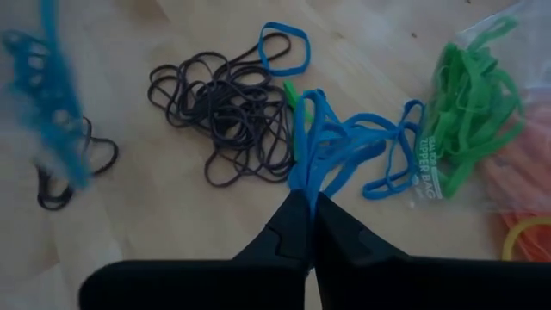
Operator: the blue strip located at (278, 72) how wide
Robot: 5.0 centimeters
